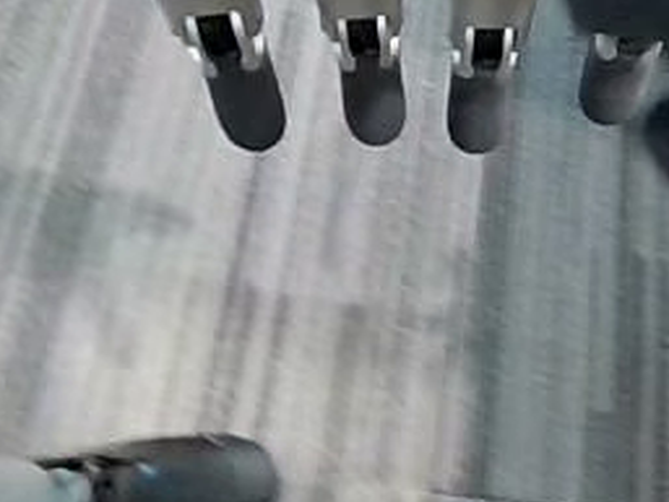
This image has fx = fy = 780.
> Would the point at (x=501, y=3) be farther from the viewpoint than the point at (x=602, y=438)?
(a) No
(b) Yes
a
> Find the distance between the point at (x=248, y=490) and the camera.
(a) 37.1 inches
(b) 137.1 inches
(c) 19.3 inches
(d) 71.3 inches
c
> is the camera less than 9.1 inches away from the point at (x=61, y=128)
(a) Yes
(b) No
b
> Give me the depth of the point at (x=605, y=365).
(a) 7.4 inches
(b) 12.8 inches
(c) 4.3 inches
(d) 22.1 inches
d
